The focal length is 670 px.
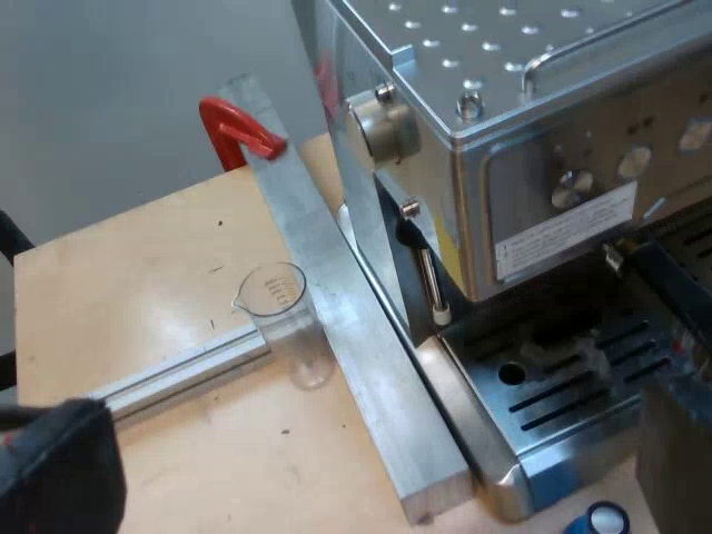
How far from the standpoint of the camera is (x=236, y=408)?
569 millimetres

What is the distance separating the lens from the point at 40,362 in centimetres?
64.2

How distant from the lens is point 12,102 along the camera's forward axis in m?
0.946

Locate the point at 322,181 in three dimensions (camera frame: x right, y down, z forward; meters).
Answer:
(-0.045, -0.107, 0.703)

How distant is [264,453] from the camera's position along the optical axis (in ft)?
1.765

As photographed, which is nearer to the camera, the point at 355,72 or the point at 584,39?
the point at 584,39

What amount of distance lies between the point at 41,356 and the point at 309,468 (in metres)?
0.301

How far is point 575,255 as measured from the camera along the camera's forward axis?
0.314 m

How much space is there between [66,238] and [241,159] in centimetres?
21.0

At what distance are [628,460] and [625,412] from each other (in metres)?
0.054

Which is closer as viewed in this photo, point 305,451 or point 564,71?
point 564,71

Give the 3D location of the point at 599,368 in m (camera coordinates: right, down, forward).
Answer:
(0.160, 0.058, 0.465)

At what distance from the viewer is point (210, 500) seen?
1.712 feet

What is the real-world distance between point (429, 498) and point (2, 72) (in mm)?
825

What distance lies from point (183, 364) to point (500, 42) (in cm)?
40.3

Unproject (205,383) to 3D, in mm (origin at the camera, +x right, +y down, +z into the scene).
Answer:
(-136, 85, 578)

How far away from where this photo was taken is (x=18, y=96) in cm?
94.3

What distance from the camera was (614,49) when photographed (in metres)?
0.252

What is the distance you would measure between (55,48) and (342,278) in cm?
61.6

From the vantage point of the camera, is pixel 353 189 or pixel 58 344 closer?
pixel 353 189

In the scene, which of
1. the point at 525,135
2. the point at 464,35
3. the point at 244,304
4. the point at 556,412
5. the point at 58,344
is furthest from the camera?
the point at 58,344

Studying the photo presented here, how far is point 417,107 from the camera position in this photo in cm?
25.9

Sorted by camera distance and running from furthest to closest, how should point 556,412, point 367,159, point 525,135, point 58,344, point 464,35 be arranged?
point 58,344
point 556,412
point 367,159
point 464,35
point 525,135
